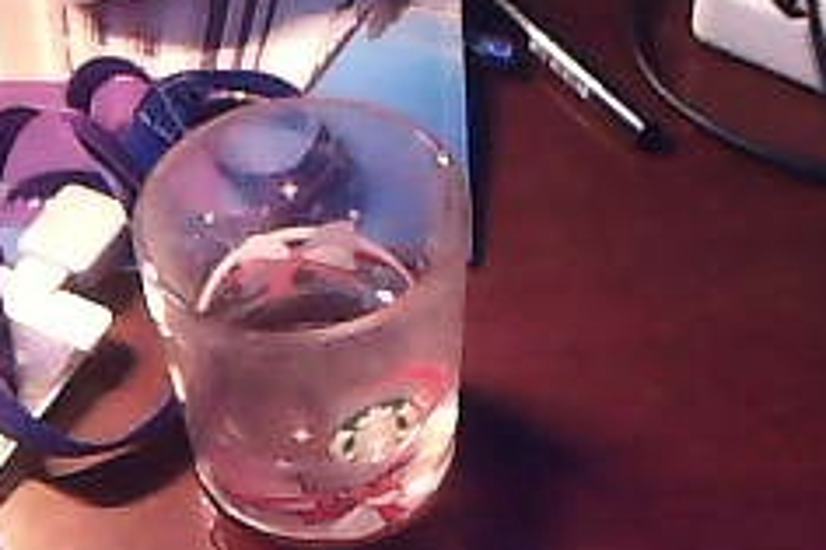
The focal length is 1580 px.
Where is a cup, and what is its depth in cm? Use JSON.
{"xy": [302, 225], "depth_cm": 37.8}
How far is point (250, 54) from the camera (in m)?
0.518
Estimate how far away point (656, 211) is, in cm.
49.0
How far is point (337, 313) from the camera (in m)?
0.366
